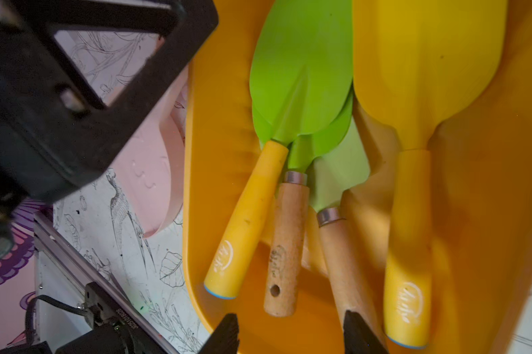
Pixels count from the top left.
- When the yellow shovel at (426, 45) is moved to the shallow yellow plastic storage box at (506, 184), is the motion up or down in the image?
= down
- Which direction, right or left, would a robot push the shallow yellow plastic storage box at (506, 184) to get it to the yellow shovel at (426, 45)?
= left
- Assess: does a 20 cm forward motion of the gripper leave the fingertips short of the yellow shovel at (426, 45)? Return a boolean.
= false
